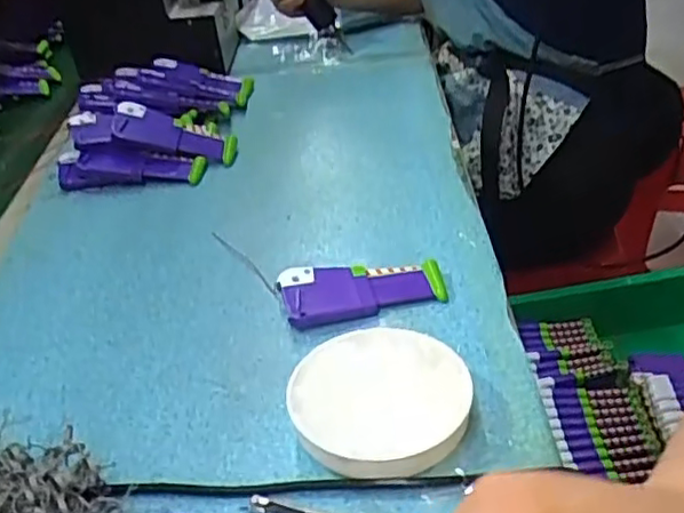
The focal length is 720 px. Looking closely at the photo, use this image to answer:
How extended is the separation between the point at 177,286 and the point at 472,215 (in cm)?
25.2

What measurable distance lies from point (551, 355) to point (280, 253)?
38.3cm

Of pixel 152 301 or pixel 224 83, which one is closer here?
pixel 152 301

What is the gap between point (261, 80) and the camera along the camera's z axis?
0.883m

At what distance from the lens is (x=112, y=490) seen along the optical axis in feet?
1.327

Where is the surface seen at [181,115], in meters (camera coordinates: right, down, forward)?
(-0.164, -0.143, 0.743)

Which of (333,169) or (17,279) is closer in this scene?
(17,279)

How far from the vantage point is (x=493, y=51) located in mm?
840

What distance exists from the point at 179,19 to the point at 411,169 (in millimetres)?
376

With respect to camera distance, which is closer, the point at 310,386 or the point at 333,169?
the point at 310,386

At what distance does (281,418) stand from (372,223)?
226 mm

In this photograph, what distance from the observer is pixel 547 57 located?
0.799m

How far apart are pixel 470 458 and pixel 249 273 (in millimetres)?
247

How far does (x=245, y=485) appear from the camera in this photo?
1.329 feet

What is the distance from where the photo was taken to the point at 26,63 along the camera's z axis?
38.10 inches

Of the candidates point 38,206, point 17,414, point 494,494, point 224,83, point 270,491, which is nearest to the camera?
point 494,494

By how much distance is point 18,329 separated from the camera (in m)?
0.535

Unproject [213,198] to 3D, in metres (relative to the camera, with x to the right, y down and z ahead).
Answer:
(-0.119, -0.054, 0.672)

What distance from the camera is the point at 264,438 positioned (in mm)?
435

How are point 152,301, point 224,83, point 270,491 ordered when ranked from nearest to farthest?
point 270,491 → point 152,301 → point 224,83

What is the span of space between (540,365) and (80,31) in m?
0.698

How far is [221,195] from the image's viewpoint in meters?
0.676

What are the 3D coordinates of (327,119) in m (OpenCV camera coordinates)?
(-0.015, -0.149, 0.786)
